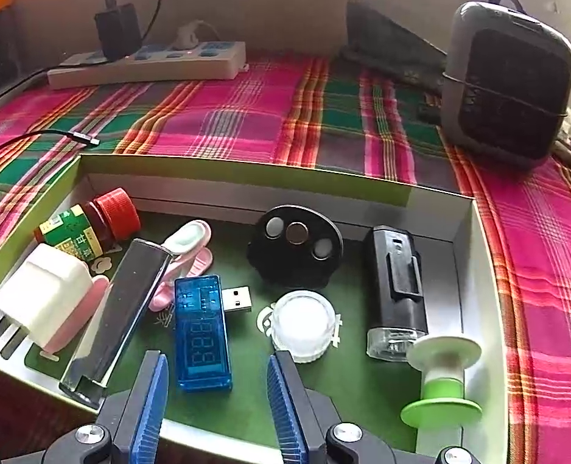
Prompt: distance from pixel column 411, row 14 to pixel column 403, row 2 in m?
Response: 0.017

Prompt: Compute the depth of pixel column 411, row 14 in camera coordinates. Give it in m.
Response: 0.396

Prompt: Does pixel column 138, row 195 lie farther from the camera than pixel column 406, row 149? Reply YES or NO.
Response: NO

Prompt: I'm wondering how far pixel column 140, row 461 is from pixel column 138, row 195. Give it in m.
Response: 0.186

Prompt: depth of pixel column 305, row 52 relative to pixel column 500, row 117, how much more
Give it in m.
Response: 0.190

